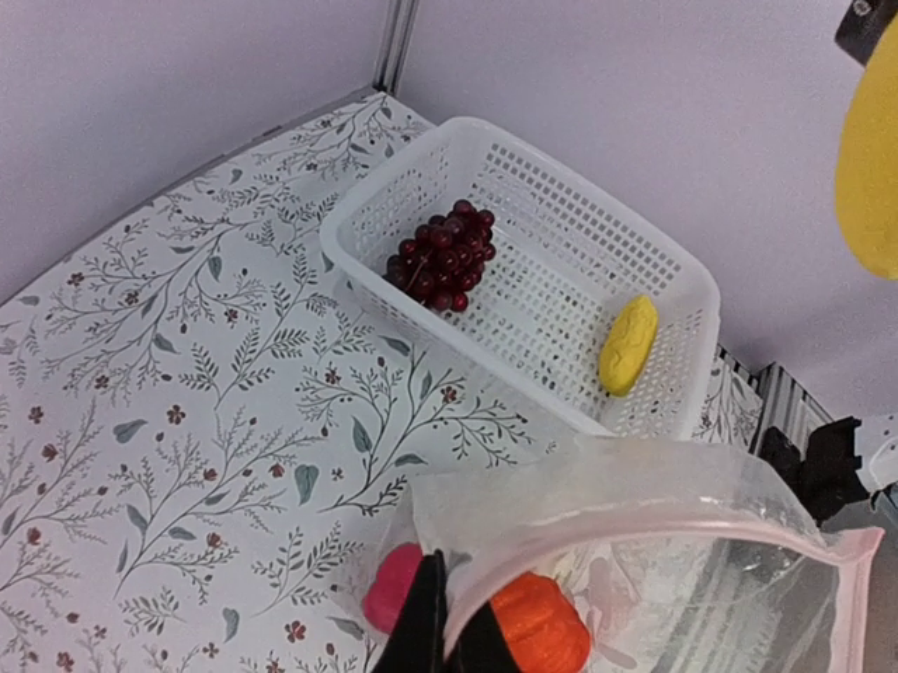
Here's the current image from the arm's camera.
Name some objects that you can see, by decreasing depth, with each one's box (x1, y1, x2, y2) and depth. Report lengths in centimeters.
- white plastic basket: [321, 118, 720, 439]; 53.1 cm
- yellow object: [599, 296, 659, 397]; 45.0 cm
- red grape bunch: [384, 199, 497, 313]; 41.9 cm
- clear plastic bag: [331, 491, 418, 645]; 33.1 cm

